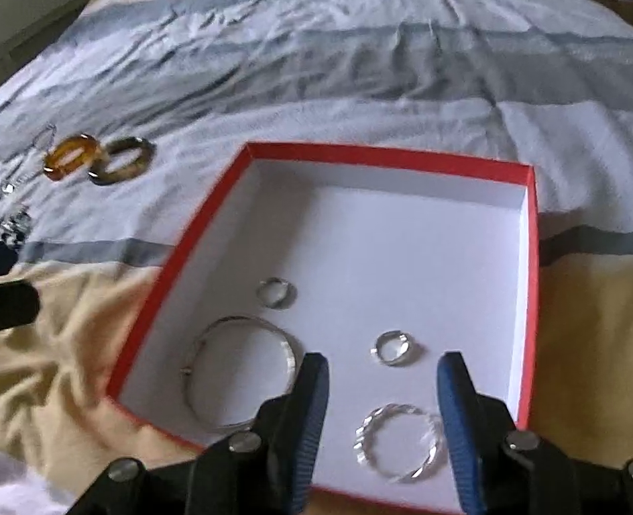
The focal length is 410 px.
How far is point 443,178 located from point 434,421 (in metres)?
0.157

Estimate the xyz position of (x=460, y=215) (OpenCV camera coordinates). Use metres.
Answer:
(0.096, -0.029, 0.263)

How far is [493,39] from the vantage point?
0.477 metres

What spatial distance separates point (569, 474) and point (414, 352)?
156 millimetres

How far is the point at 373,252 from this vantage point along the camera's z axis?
0.261m

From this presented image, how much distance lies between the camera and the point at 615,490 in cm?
5.4

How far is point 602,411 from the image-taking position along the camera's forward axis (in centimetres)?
15.7

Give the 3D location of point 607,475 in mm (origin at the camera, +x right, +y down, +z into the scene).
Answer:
(56, 44, 58)

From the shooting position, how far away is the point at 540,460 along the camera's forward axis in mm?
64

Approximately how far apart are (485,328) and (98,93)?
2.147 ft

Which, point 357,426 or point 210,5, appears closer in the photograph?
point 357,426

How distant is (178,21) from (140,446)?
0.926m

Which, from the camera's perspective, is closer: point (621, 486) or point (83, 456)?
point (621, 486)

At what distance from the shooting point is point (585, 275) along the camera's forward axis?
0.677 feet

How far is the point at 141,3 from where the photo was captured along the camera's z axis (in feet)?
3.641

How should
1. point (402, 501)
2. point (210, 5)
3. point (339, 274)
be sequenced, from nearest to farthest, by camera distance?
point (402, 501) → point (339, 274) → point (210, 5)

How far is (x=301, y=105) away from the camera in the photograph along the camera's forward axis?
1.308 feet

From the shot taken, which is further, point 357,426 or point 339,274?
point 339,274

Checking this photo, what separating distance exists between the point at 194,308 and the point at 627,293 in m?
0.270

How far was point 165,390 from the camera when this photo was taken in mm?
226

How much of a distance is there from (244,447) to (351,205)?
228 millimetres

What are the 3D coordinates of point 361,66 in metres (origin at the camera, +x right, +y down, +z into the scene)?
(0.046, -0.225, 0.447)

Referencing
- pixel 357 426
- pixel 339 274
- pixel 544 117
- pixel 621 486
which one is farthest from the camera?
pixel 544 117
